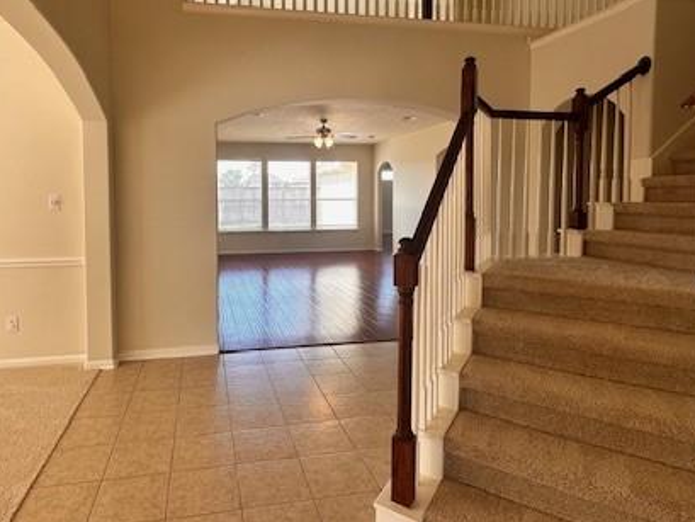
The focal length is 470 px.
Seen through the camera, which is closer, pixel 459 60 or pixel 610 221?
pixel 610 221

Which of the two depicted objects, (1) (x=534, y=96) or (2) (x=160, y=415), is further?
(1) (x=534, y=96)

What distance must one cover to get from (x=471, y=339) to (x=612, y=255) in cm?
149

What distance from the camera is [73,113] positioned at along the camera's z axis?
362 centimetres

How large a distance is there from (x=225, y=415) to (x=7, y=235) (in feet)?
8.03

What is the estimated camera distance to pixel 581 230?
3.67 metres

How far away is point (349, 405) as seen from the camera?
11.2 feet

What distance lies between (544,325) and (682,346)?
0.53m

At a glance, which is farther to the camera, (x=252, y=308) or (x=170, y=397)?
(x=252, y=308)

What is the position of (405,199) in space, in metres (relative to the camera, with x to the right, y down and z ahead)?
(1.13, -1.33, 9.95)

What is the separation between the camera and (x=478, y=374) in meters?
2.43

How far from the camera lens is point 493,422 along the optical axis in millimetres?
2362

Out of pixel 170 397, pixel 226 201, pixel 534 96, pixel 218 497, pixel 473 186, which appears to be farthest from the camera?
pixel 226 201

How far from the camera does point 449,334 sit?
2583 mm

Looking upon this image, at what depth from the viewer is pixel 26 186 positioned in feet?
11.8

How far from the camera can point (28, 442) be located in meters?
2.69

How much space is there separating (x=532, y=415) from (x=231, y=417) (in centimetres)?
182

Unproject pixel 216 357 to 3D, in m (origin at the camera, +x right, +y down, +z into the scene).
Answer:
(-1.20, 0.85, 4.18)

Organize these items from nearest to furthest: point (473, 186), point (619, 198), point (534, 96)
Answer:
1. point (473, 186)
2. point (619, 198)
3. point (534, 96)

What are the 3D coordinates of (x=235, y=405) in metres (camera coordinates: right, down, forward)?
(-0.81, 1.00, 3.31)

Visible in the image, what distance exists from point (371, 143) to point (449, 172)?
9437mm

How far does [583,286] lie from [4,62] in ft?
14.7

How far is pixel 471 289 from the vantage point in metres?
2.79
